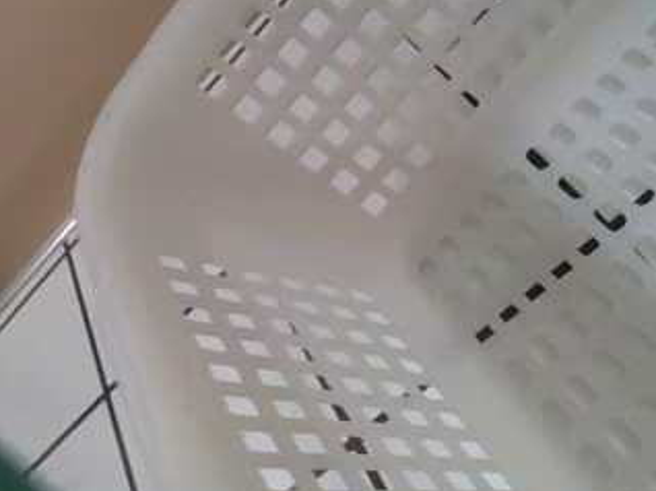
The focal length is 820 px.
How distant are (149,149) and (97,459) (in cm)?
17.6

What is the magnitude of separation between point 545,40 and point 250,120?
97 mm

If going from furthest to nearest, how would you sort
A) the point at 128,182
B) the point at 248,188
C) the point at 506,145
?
the point at 506,145
the point at 248,188
the point at 128,182

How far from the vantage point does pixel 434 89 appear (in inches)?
10.78

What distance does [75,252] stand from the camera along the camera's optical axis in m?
0.419

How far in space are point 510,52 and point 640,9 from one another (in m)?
0.038

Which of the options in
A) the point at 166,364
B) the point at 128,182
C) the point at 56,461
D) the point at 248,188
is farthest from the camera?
the point at 56,461

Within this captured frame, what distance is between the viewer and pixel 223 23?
229mm

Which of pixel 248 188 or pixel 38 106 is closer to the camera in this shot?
pixel 248 188

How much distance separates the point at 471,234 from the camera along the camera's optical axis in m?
0.270

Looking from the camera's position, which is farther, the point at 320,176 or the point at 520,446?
the point at 320,176

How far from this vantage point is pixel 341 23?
0.250 m

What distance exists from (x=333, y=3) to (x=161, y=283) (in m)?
0.101

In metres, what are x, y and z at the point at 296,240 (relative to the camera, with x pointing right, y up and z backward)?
(-0.011, 0.002, -0.261)

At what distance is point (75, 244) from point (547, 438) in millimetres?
276

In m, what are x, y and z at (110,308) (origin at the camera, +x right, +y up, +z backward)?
(-0.054, -0.016, -0.198)

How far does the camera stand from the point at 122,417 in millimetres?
347

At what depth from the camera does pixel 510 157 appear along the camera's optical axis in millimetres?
268

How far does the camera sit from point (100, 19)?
42.5 cm

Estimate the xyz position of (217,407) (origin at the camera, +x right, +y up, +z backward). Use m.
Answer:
(-0.024, -0.035, -0.177)

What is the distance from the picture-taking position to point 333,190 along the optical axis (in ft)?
0.881

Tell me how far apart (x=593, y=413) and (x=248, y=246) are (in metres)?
0.104
